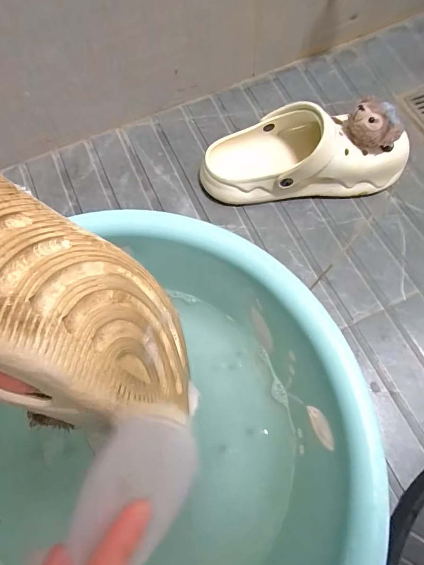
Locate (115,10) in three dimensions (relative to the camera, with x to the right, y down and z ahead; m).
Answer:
(-0.107, -0.300, 0.385)

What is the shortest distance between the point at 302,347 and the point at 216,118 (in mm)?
397

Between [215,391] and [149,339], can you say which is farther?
[215,391]

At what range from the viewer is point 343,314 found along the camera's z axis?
416 mm

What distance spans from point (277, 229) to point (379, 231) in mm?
133

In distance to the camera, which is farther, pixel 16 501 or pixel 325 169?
pixel 325 169

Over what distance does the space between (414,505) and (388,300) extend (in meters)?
0.208

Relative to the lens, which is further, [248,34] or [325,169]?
[248,34]

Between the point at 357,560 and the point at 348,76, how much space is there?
0.602 meters

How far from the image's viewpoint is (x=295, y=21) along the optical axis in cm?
51.1

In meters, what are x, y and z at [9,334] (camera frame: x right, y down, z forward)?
(-0.084, 0.022, 0.145)

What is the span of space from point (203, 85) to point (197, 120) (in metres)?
0.048

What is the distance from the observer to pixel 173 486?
0.165 m

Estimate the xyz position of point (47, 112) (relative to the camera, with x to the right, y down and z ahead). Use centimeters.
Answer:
(-21.6, -22.4, 45.9)

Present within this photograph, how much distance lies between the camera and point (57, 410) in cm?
18.5

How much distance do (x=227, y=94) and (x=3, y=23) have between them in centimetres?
30.0

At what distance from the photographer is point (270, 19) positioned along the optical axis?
491 mm

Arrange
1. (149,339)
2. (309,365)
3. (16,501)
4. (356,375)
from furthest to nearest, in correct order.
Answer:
(16,501) > (309,365) > (356,375) > (149,339)

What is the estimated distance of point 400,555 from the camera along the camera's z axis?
12.19 inches

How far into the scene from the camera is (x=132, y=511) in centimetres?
16.4

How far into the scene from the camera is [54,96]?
0.446m

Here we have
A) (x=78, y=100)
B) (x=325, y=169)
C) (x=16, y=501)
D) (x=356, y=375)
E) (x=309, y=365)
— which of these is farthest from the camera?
(x=78, y=100)

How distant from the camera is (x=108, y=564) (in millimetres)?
156
